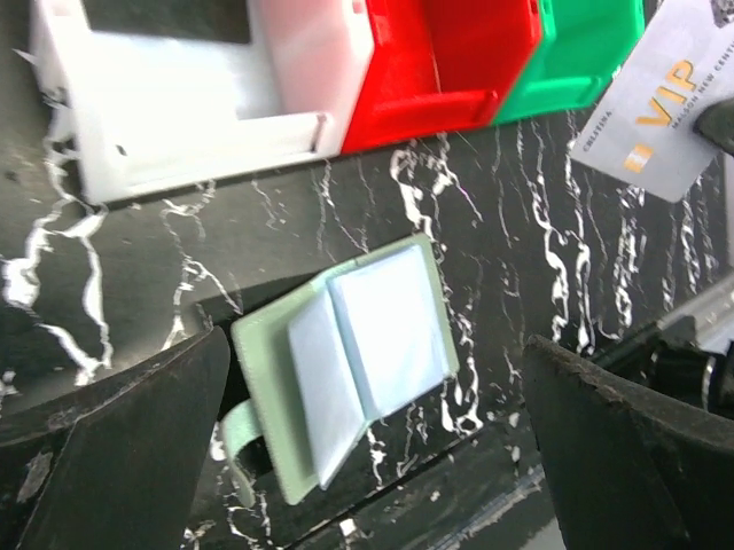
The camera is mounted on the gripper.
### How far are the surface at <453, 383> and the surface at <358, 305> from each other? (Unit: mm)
Roughly 113 millimeters

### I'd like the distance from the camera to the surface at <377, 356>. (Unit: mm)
Roughly 308 millimeters

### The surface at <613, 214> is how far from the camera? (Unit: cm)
Roughly 48 centimeters

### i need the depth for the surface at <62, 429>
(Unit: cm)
Roughly 8 centimeters

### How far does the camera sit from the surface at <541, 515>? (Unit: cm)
Roughly 43 centimeters

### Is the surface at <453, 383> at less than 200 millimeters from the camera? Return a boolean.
False

